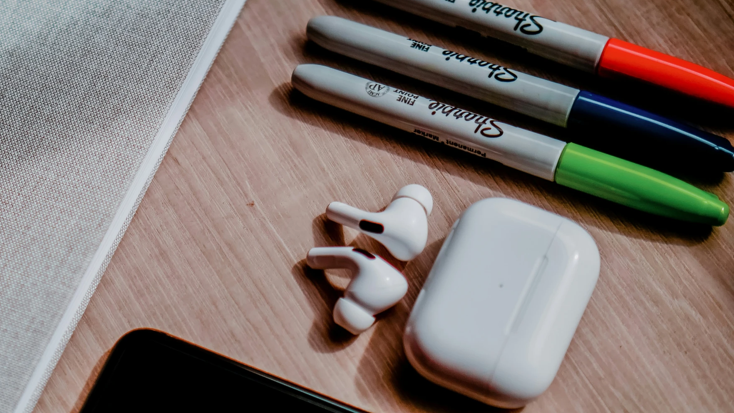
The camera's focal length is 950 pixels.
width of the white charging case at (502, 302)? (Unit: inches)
About 2.3in.
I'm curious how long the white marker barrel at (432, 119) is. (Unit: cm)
Best guess, 8.7cm.
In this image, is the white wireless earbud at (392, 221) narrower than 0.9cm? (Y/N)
N.
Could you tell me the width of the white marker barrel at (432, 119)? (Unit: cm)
Roughly 1.1cm.
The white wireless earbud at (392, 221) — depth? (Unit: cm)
Depth: 28.0cm.
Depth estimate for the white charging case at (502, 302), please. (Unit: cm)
I'd say 26.7cm.
